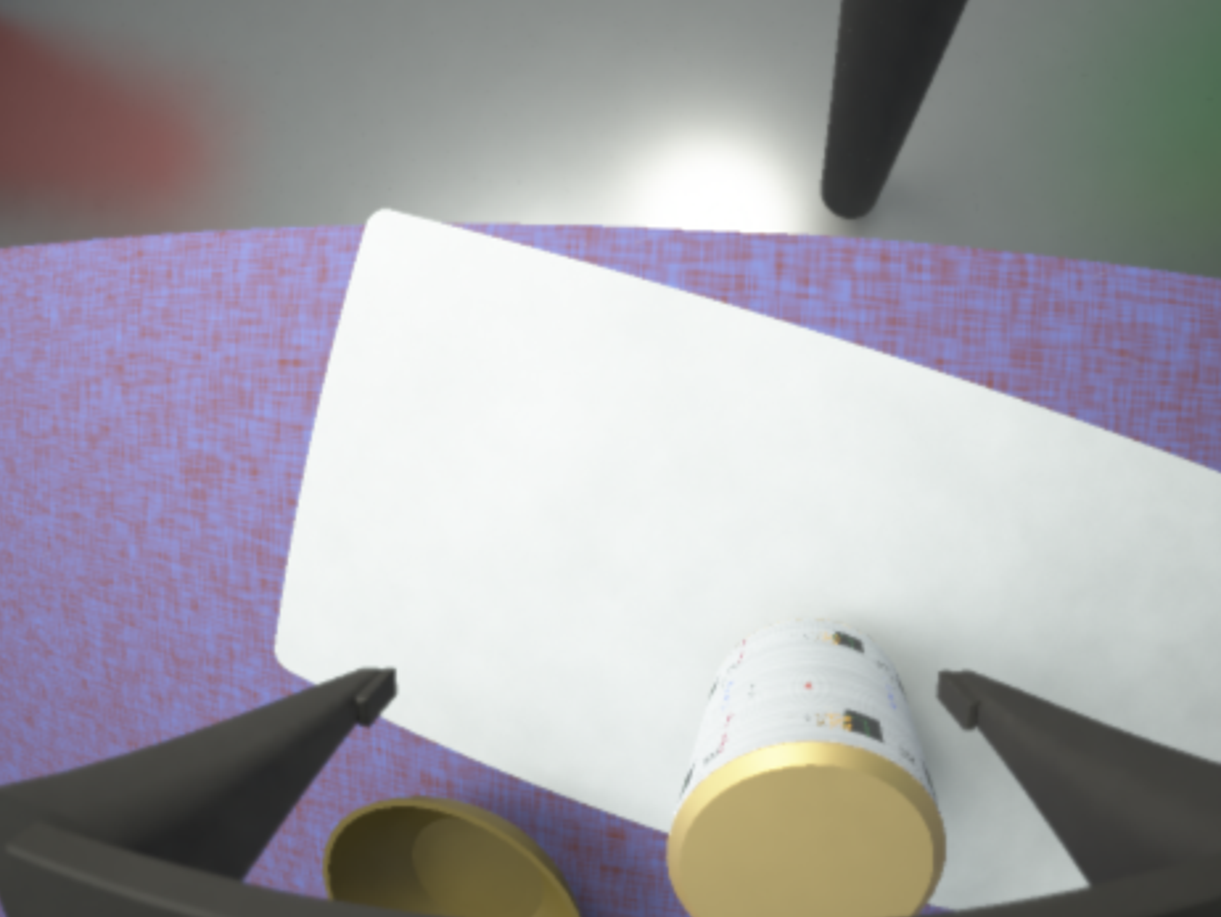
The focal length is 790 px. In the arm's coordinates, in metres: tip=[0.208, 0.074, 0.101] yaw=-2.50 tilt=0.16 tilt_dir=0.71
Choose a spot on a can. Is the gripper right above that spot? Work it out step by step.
Can: at (807, 788)
Going straight down, the gripper lands at: (737, 519)
Offset right in the picture ~ 0.027 m
Offset up in the picture ~ -0.046 m
Picture right, in the arm's axes = (cos(yaw), sin(yaw)) = (cos(-2.50), sin(-2.50)) = (-0.801, -0.598)
Picture up, in the arm's axes = (-sin(yaw), cos(yaw)) = (0.598, -0.801)
Move = offset right * picture right + offset up * picture up = 0.027 * (-0.801, -0.598) + (-0.046) * (0.598, -0.801) = (-0.049, 0.021) m
Target = tip + move = (0.208, 0.074) + (-0.049, 0.021) = (0.159, 0.095) m
Distance to move = sqrt((-0.049)**2 + 0.021**2) = 0.053 m
Lined up (within 0.02 m)? 0.053 >= 0.02, so no
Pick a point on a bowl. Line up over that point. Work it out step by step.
Bowl: at (445, 865)
Going straight down, the gripper lands at: (737, 519)
Offset right in the picture ~ -0.129 m
Offset up in the picture ~ -0.169 m
Picture right, in the arm's axes = (cos(yaw), sin(yaw)) = (cos(-2.50), sin(-2.50)) = (-0.801, -0.598)
Picture up, in the arm's axes = (-sin(yaw), cos(yaw)) = (0.598, -0.801)
Move = offset right * picture right + offset up * picture up = -0.129 * (-0.801, -0.598) + (-0.169) * (0.598, -0.801) = (0.002, 0.213) m
Target = tip + move = (0.208, 0.074) + (0.002, 0.213) = (0.210, 0.287) m
Distance to move = sqrt(0.002**2 + 0.213**2) = 0.213 m
Lined up before moving (within 0.02 m)? 0.213 >= 0.02, so no
